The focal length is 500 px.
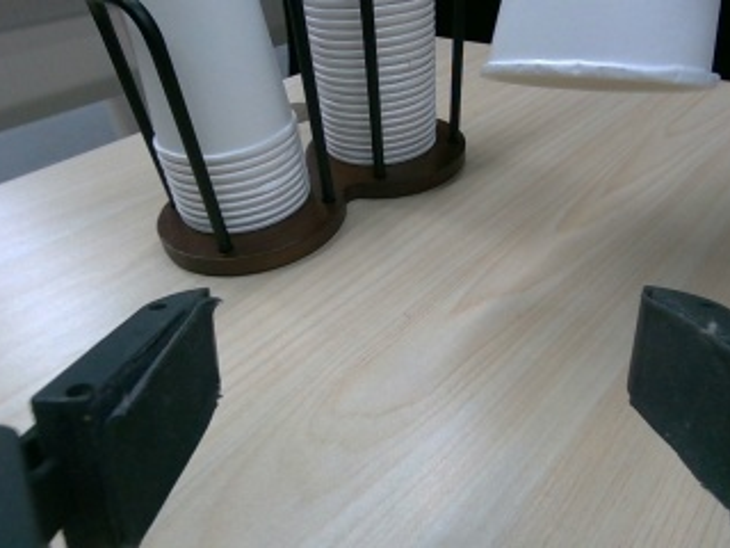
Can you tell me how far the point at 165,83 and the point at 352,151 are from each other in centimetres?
12.9

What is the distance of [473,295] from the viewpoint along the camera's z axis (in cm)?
22.4

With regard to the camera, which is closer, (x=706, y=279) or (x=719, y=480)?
(x=719, y=480)

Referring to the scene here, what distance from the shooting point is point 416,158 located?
1.011 feet

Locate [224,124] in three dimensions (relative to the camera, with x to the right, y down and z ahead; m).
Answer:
(-0.064, -0.068, 0.229)

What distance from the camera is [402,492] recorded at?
0.156 metres

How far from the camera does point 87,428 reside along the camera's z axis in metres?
0.059

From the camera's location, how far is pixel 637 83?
5.85 inches

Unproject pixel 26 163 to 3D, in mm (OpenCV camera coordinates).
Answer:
(-1331, -436, 1991)

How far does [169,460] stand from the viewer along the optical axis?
0.248ft

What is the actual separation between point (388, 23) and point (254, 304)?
16.0cm

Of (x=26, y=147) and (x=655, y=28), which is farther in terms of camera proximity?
(x=26, y=147)

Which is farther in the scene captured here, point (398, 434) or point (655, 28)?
point (398, 434)

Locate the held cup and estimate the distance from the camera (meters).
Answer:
(601, 39), 0.144 meters

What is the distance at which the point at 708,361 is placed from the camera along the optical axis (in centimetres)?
7.2

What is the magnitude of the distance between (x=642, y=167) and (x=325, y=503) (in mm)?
273

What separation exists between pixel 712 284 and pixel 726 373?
0.590 feet

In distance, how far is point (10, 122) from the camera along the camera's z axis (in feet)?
4.407
